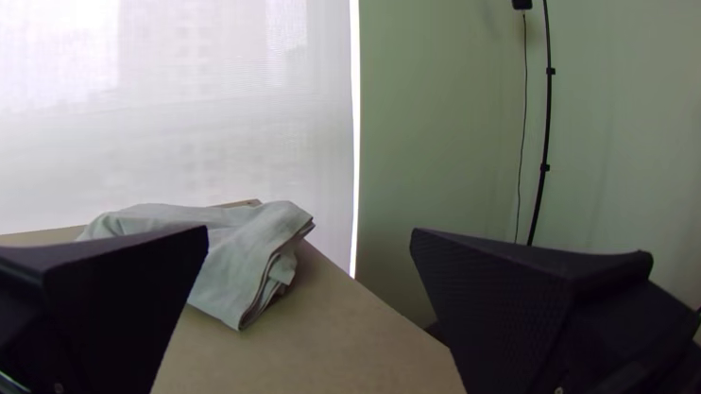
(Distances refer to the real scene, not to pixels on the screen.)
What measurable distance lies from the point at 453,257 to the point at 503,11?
3.944 ft

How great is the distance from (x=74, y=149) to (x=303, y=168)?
0.47 metres

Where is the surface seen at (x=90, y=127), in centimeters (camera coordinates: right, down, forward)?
(-43.9, -10.5, 41.1)

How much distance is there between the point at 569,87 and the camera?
3.082ft

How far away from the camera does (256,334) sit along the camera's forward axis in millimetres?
263

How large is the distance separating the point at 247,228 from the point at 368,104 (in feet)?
1.64

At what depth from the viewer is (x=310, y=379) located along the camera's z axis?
0.22 m

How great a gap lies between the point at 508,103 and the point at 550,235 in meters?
0.56

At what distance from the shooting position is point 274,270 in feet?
1.01

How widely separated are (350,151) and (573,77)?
892 millimetres

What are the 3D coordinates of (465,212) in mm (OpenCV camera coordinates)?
(403, 61, 1092)

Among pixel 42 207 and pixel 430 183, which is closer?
pixel 42 207

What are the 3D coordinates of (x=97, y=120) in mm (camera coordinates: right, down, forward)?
(-425, -117, 416)

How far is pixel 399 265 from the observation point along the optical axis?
0.99 meters

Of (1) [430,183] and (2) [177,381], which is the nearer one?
(2) [177,381]

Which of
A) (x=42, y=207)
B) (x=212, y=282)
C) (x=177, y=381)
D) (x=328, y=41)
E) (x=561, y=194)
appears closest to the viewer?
(x=177, y=381)

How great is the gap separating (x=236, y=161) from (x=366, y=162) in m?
0.33

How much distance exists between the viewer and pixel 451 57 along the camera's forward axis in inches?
33.46

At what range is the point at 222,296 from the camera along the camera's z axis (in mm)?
286

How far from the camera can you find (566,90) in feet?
3.12

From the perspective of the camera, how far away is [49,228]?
0.39 metres

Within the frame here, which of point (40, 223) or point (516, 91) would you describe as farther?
point (516, 91)

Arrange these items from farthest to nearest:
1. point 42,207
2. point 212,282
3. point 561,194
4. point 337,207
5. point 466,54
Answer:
point 561,194 > point 466,54 > point 337,207 > point 42,207 > point 212,282
